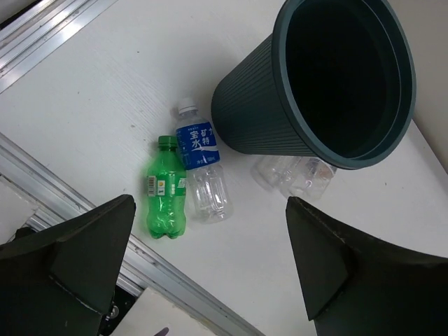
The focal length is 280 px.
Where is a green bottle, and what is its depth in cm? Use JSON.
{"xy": [166, 175], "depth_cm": 41.5}
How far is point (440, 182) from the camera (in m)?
0.826
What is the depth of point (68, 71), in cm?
41.0
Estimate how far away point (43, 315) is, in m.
0.076
